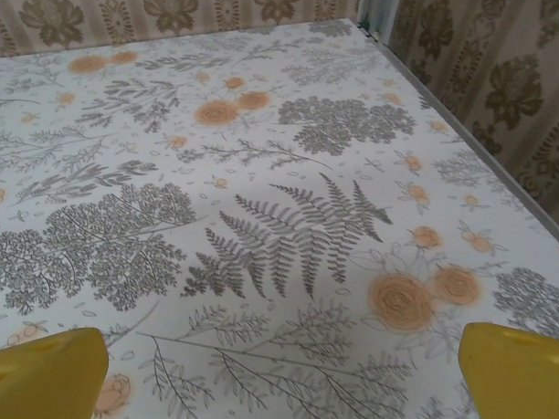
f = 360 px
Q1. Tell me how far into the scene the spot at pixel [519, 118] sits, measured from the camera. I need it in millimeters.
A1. 342 millimeters

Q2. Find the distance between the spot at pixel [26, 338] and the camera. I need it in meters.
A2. 0.208 meters

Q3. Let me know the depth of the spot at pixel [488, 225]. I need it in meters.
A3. 0.266 meters

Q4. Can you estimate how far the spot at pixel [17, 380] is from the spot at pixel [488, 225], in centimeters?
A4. 28.7 centimeters

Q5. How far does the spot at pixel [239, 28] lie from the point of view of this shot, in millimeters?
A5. 501 millimeters

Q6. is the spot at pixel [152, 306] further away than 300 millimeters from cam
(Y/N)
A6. N

